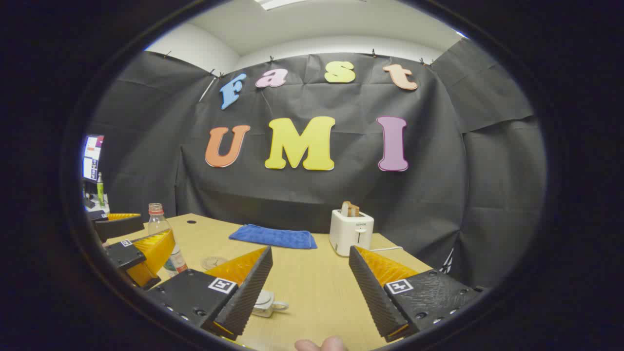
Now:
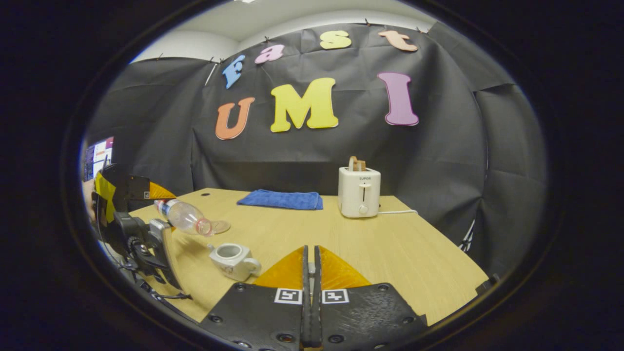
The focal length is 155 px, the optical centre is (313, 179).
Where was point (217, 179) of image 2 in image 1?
[202, 205]
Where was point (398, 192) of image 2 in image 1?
[383, 230]
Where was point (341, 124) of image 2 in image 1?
[336, 167]
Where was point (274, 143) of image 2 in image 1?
[267, 179]
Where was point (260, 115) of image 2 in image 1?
[254, 147]
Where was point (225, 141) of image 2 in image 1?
[215, 168]
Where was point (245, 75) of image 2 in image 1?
[243, 98]
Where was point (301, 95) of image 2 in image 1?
[300, 133]
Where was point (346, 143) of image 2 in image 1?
[339, 187]
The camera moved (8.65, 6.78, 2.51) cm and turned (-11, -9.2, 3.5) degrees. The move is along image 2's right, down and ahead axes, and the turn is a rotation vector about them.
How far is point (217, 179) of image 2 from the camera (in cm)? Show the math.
Same point in image 1: (202, 205)
Lens distortion: too large to triangulate
Depth by eye ≈ 90.8 cm
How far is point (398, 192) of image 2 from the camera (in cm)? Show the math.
Same point in image 1: (383, 230)
Lens distortion: too large to triangulate
Depth by eye ≈ 64.1 cm
